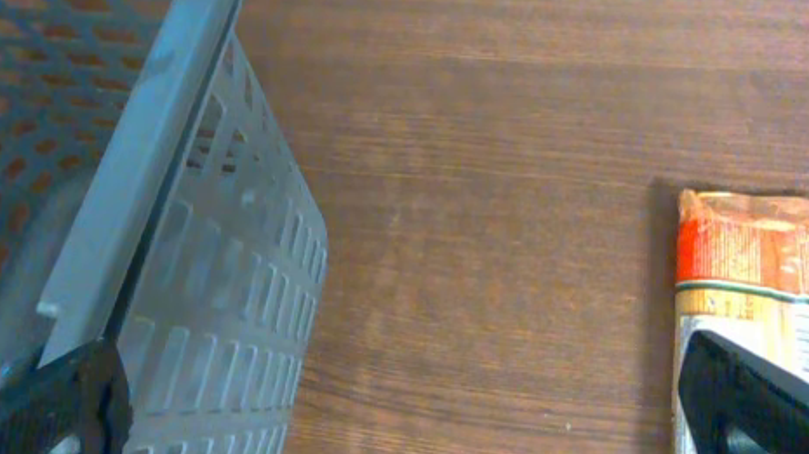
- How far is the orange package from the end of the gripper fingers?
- 32.1cm
